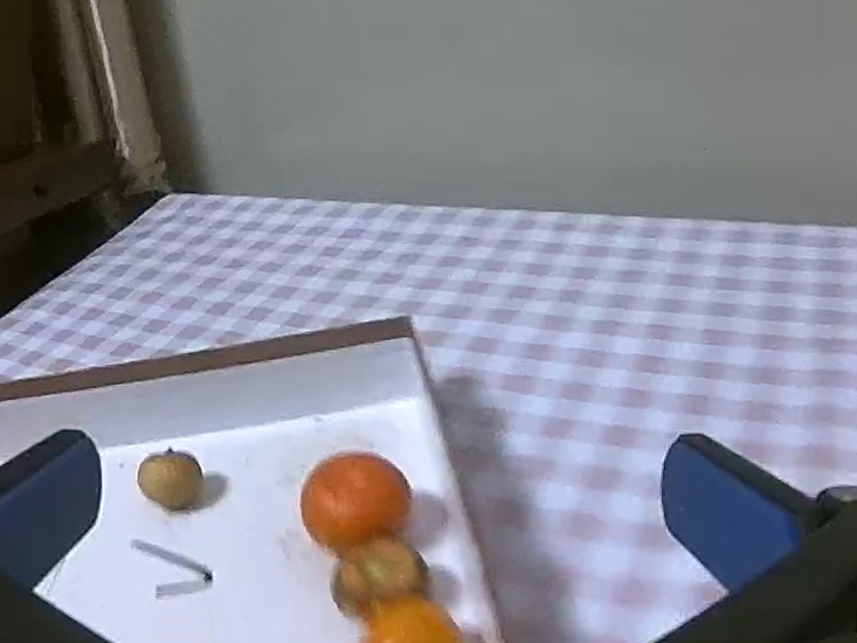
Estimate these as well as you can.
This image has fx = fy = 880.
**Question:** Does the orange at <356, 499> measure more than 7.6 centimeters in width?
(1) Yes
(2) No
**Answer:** (2) No

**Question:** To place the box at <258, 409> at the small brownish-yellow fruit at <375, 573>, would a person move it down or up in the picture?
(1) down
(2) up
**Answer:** (1) down

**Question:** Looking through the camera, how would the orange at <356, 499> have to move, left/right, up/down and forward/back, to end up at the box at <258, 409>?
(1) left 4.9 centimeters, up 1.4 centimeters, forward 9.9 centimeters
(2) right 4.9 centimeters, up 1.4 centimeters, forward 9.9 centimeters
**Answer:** (1) left 4.9 centimeters, up 1.4 centimeters, forward 9.9 centimeters

